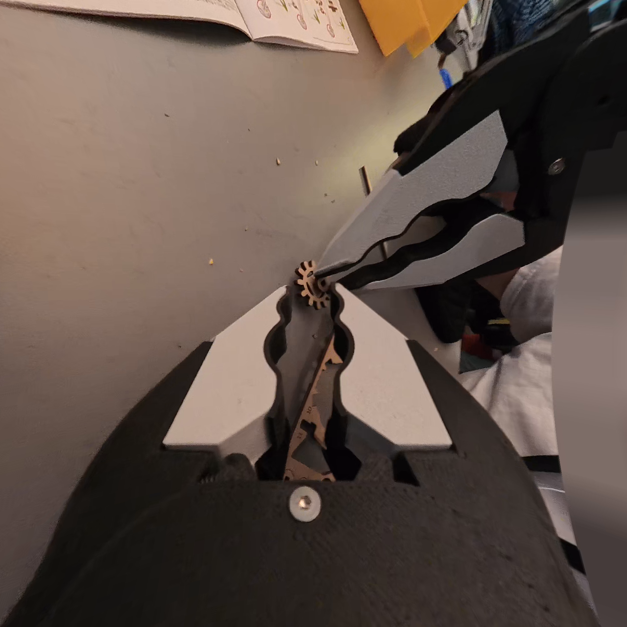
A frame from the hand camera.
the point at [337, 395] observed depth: 7.6 centimetres
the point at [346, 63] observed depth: 24.8 centimetres
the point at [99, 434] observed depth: 9.0 centimetres
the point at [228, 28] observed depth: 15.5 centimetres
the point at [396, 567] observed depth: 4.3 centimetres
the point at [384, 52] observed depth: 30.7 centimetres
